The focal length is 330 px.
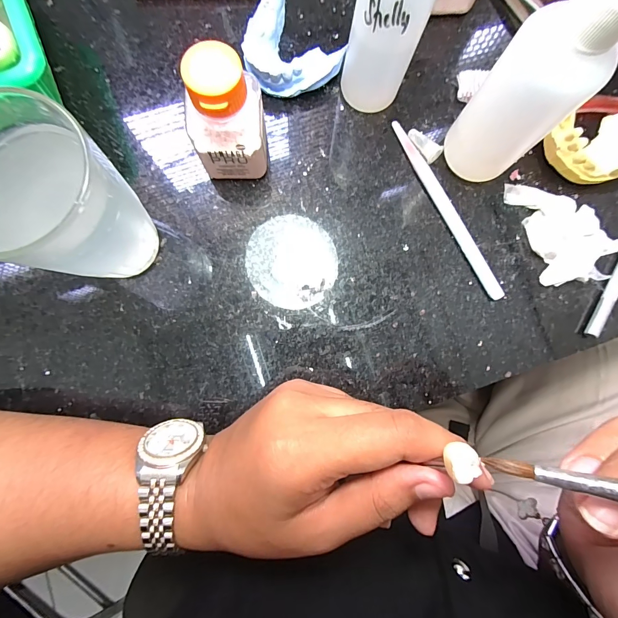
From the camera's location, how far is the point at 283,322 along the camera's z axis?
0.218 meters

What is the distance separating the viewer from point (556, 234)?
0.224m

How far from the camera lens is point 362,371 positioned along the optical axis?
21.7 cm

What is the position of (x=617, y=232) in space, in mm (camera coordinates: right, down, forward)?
(216, -54, 234)

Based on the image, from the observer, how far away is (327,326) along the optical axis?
219mm

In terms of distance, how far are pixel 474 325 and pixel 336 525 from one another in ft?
0.513

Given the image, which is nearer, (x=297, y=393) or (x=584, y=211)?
(x=297, y=393)

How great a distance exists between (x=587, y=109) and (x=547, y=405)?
0.263 meters

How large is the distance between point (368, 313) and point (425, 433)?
4.46 inches

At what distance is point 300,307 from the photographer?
219 mm

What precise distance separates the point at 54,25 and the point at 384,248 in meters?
0.274

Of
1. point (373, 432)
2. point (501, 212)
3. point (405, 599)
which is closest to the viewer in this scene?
point (373, 432)

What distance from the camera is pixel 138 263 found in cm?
20.3

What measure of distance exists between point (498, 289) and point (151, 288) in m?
0.228

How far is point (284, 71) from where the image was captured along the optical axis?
0.704ft

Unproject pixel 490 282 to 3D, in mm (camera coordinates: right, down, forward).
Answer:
(122, -18, 224)

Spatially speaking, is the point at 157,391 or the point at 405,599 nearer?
the point at 405,599

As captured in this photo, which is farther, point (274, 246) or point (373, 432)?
point (274, 246)

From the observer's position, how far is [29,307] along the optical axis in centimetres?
21.0

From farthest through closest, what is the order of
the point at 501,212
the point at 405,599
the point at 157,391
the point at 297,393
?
the point at 501,212 > the point at 157,391 > the point at 405,599 > the point at 297,393

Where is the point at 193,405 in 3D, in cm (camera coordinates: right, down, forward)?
(-7.3, 6.1, 21.0)

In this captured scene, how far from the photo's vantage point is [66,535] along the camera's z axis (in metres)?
0.143

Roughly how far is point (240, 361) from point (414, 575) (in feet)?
0.508
